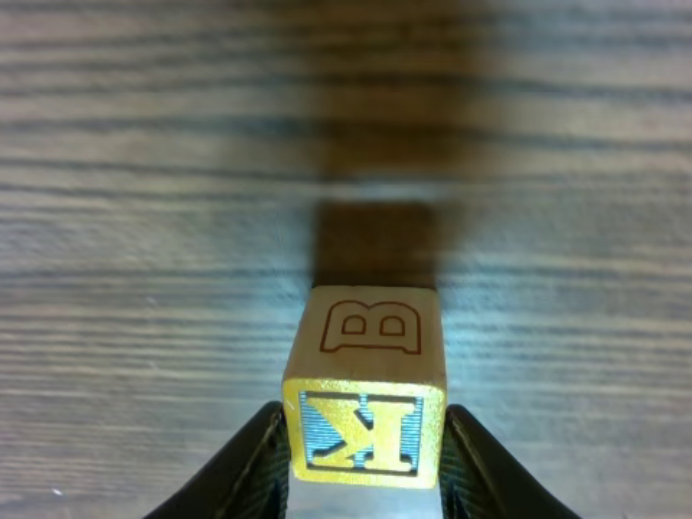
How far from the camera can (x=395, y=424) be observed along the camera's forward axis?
8.8 cm

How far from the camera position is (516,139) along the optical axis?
0.088m

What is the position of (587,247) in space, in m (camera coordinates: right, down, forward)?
(0.052, -0.003, 0.098)

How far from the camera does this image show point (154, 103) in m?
0.091

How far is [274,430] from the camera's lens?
8.2 centimetres

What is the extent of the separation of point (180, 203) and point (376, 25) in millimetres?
54

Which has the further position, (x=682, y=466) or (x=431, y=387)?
(x=682, y=466)

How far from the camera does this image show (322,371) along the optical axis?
0.086 metres

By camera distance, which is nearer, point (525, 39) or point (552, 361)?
point (525, 39)

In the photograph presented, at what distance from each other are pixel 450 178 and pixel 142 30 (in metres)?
0.064

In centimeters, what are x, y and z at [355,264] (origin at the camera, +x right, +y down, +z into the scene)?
(0.2, 0.1, 10.6)

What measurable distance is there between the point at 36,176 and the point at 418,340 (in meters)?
0.088

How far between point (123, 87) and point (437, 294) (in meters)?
0.077

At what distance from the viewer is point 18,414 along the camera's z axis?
5.63 inches

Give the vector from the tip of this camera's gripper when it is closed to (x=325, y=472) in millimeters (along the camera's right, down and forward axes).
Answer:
(-8, 9, 1)

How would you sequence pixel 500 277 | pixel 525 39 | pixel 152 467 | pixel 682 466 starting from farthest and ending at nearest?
pixel 152 467 → pixel 682 466 → pixel 500 277 → pixel 525 39

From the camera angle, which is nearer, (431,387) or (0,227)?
(431,387)

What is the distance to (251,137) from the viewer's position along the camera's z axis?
0.093 m

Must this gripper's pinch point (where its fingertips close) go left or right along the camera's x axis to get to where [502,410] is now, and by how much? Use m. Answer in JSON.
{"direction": "right", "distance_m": 0.039}

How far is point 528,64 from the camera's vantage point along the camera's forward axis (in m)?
0.081

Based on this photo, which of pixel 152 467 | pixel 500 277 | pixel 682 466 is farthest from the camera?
pixel 152 467

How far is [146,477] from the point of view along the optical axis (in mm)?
154

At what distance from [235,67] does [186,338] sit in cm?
6.9

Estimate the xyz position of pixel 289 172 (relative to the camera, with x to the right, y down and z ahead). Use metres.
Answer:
(-0.011, -0.018, 0.096)

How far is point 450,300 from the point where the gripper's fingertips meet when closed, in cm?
3.5

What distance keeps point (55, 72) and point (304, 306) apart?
0.218 ft

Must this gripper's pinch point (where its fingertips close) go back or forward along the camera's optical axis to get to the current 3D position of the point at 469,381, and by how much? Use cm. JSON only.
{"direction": "forward", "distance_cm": 2.6}
